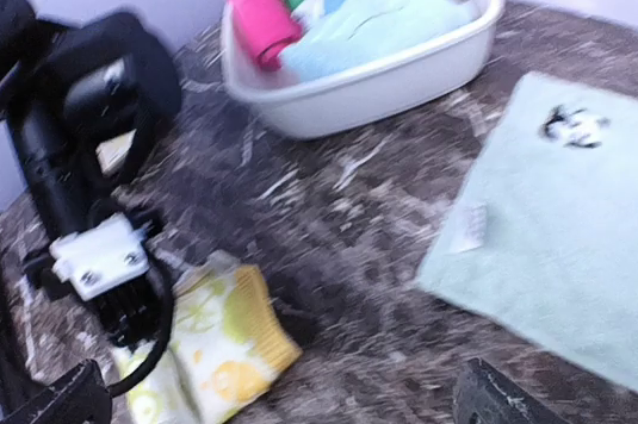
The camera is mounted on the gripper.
<question>can u tell if the pale mint towel @ x=570, y=270 is left or right of gripper</question>
<answer>right</answer>
